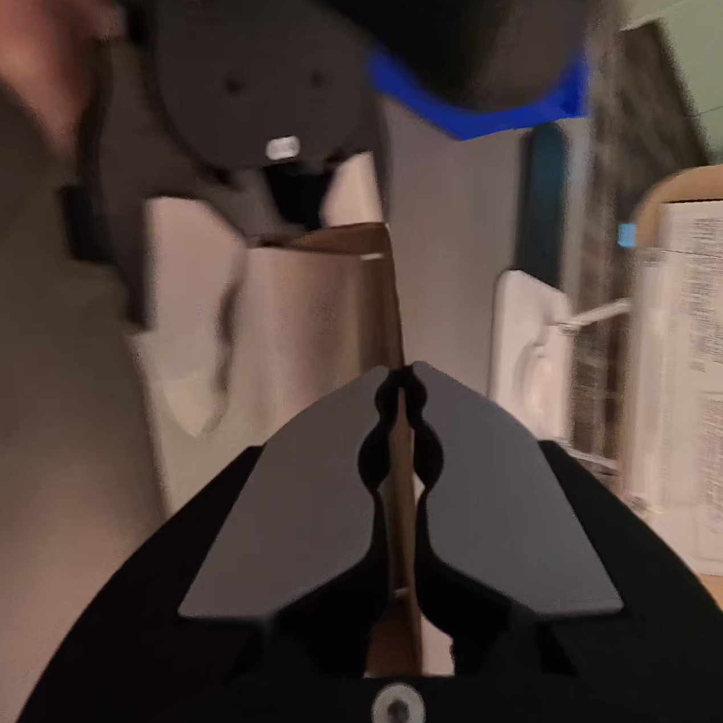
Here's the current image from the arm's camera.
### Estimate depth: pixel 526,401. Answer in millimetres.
around 469 mm

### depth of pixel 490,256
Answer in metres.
around 0.436 m

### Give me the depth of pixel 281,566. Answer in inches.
around 2.8 in

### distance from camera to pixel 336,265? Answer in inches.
around 6.6 in

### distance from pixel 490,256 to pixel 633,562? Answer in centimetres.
around 40.3 cm

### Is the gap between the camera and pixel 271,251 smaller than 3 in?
no

